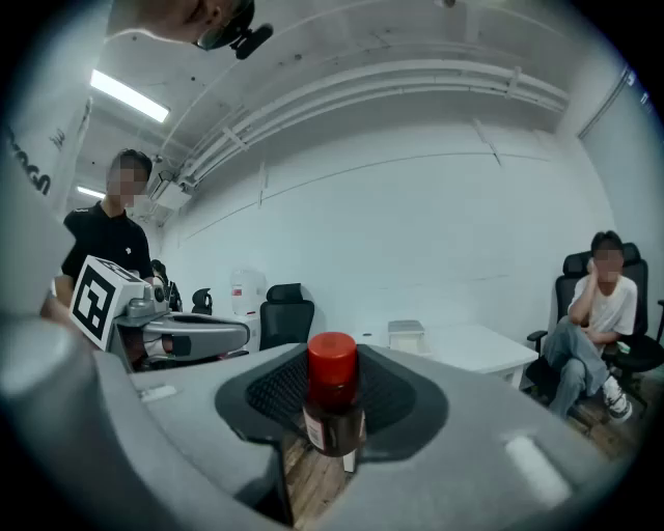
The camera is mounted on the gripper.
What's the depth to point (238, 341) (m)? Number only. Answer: 0.140
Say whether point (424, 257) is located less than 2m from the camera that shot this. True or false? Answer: true
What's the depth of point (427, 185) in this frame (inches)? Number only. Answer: 41.0
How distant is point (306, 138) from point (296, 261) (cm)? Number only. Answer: 147.8
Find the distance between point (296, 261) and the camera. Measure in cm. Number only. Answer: 139.1
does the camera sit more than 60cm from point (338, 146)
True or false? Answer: true
